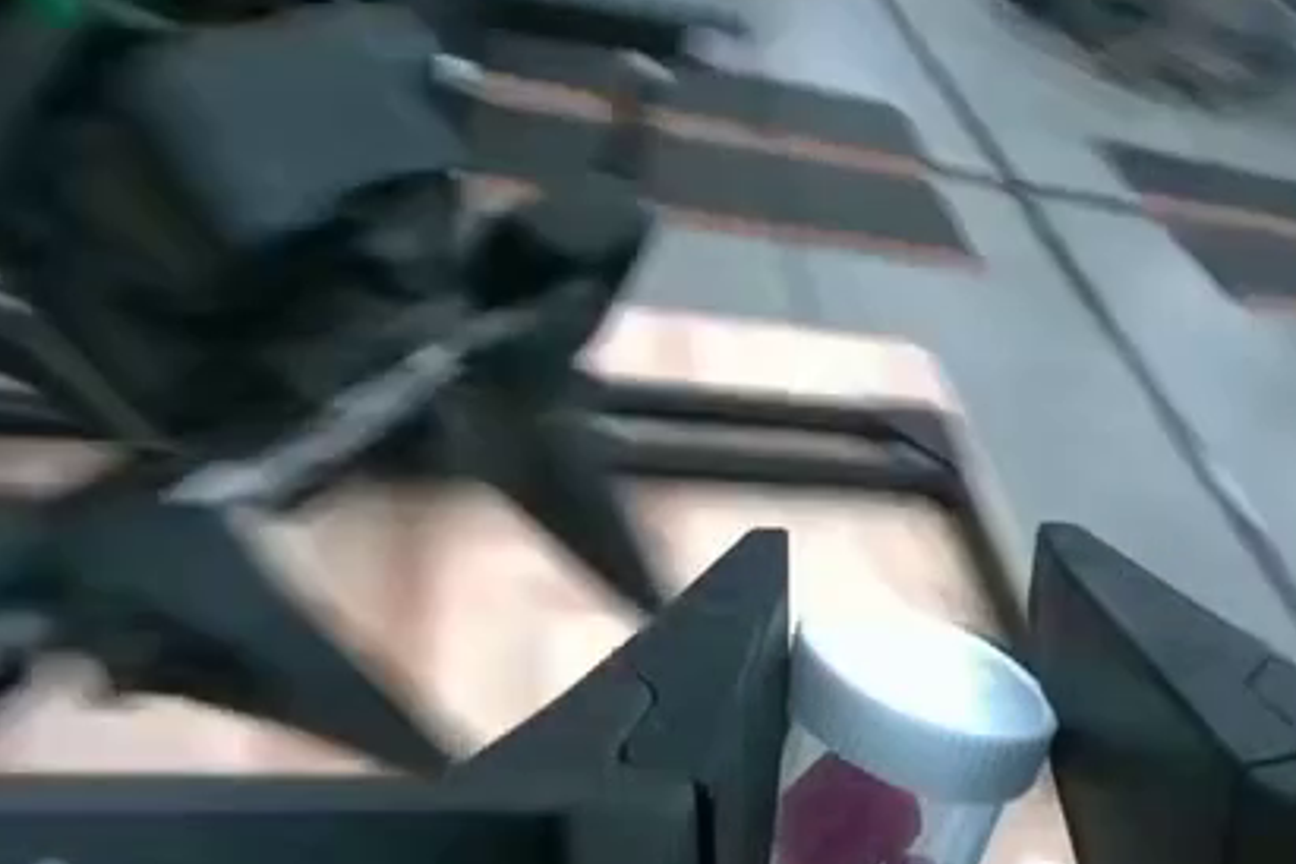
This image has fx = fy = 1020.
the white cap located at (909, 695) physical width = 24 mm
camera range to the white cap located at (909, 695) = 89 mm
